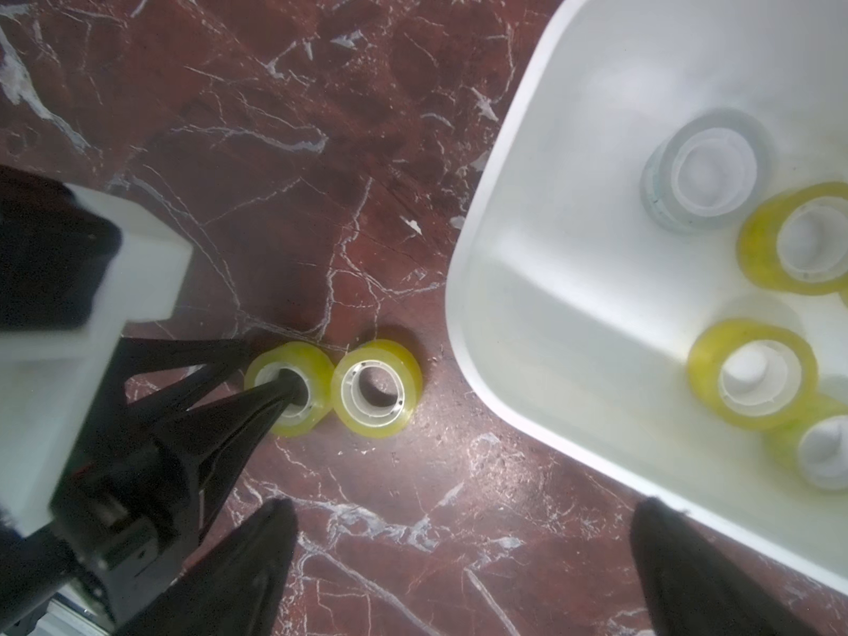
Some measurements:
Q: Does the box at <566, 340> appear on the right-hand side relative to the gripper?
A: Yes.
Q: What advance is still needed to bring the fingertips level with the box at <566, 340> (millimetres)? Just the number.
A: 101
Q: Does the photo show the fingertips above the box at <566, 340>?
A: No.
